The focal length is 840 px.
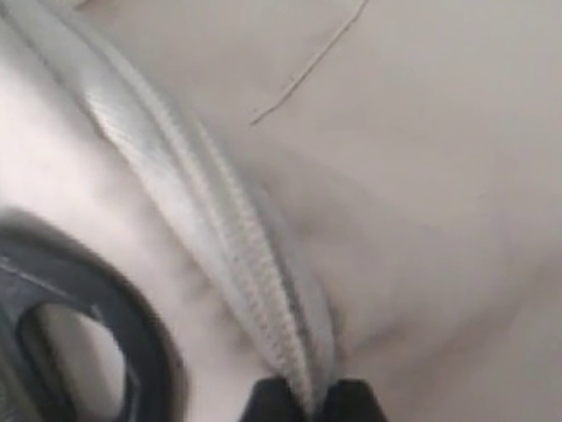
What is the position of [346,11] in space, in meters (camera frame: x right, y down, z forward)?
(0.022, -0.067, 0.284)

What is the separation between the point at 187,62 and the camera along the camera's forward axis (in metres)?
0.283

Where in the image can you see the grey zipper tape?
(249, 273)

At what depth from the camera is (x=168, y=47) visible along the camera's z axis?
0.285 meters

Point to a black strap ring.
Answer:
(86, 393)

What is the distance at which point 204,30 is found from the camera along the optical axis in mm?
287

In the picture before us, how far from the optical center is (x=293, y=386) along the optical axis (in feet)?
0.374

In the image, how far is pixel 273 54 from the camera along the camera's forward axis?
282 mm

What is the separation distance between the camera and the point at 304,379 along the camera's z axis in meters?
0.114

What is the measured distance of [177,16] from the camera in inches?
11.42

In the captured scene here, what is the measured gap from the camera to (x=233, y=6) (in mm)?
291
